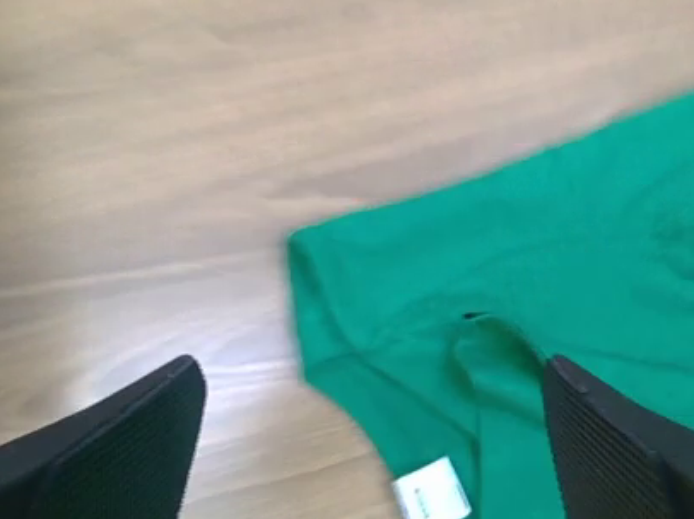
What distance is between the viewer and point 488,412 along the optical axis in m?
0.34

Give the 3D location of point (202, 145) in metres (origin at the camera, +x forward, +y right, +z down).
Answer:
(0.358, -0.075, -0.059)

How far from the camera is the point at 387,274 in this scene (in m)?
0.34

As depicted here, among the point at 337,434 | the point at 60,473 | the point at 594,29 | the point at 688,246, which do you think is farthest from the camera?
the point at 594,29

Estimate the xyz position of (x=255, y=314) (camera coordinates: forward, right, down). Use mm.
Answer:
(344, -46, 28)

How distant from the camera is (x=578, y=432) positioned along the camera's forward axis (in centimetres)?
11.8

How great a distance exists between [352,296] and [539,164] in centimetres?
12.5

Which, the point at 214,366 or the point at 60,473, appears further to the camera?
the point at 214,366

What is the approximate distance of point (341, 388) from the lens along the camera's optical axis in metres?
0.34

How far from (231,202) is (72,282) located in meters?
0.09

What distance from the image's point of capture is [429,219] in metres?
0.35

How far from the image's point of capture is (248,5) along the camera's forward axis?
1.227 ft

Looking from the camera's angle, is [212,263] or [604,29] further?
[604,29]

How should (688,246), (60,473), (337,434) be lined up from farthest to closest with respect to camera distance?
(688,246) > (337,434) > (60,473)

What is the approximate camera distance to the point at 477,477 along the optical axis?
0.33 metres

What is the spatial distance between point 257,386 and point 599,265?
0.628 ft

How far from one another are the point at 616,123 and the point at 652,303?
10.2cm

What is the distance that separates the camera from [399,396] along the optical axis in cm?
33.5

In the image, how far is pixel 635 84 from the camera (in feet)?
1.25

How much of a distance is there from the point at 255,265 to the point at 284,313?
29mm

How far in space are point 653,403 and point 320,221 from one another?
20.2cm

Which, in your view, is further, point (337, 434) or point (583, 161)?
point (583, 161)

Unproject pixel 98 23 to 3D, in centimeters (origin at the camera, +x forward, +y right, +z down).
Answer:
(36.7, -13.1, -12.5)
